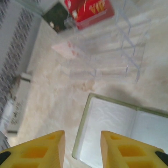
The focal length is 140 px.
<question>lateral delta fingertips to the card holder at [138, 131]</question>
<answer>right 7.4 centimeters</answer>
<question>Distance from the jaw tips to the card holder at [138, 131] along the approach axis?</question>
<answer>around 6.8 centimeters</answer>
